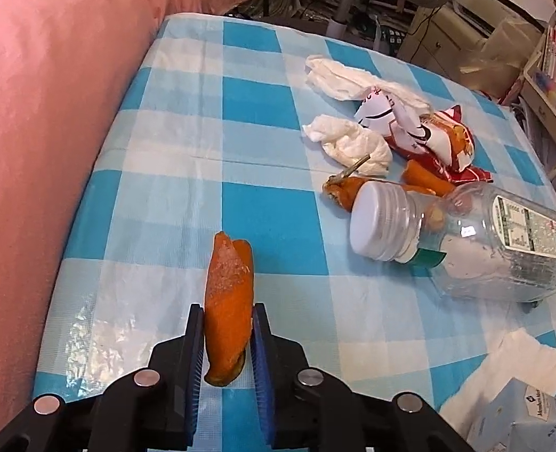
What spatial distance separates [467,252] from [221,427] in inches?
5.56

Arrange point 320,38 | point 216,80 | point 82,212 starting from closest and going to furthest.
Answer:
point 82,212 < point 216,80 < point 320,38

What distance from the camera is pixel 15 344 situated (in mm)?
92

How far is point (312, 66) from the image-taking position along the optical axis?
27.2 cm

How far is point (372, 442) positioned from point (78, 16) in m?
0.297

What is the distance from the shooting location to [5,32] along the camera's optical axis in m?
0.141

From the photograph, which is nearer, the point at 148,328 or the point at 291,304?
the point at 148,328

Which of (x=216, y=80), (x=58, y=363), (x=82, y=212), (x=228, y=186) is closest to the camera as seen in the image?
(x=58, y=363)

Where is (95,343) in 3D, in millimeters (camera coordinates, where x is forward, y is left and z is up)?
(114, 73, -49)

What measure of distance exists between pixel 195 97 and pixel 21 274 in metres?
0.161

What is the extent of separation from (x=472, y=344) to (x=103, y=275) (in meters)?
0.208

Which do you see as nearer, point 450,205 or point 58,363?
point 58,363

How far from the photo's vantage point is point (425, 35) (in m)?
1.032

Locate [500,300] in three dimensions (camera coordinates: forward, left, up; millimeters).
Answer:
(193, -163, -51)

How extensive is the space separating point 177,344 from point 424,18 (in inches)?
55.25

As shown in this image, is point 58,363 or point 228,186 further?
point 228,186

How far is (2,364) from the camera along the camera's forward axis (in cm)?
8.4

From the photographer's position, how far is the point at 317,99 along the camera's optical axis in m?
0.249

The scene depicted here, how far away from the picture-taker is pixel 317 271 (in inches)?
6.50

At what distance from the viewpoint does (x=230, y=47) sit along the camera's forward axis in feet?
0.860

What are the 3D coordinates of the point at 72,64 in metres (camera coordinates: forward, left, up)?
(0.158, 0.124, 0.103)

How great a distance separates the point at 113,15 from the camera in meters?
0.205

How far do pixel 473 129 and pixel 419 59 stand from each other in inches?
40.26
